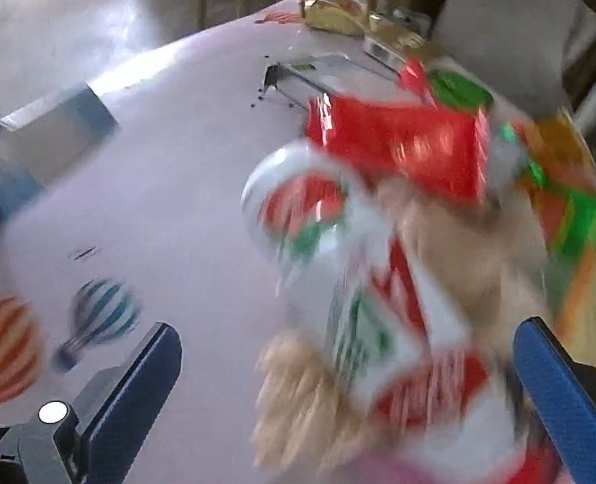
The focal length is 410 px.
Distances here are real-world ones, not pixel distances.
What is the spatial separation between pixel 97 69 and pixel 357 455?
1277mm

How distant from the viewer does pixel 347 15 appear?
38.8 centimetres

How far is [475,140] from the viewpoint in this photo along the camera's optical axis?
0.22 metres

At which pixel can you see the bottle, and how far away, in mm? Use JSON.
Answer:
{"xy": [383, 307], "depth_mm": 163}

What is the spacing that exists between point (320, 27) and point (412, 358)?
1.167 ft

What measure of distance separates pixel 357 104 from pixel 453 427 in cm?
17.9

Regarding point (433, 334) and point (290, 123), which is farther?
point (290, 123)

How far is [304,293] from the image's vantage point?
0.18m

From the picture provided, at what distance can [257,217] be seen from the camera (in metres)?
0.20

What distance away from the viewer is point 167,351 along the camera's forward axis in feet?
0.33

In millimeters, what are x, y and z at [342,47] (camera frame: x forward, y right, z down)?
(372, 41, -193)

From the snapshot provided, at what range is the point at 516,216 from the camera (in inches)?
8.35

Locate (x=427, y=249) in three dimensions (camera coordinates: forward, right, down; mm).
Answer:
(196, 64, 4)

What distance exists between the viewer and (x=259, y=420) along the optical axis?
0.18 m

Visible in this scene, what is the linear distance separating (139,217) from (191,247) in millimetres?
40

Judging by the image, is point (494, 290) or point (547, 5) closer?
point (494, 290)

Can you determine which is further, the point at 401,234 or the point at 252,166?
the point at 252,166

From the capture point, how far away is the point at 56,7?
1.30 m
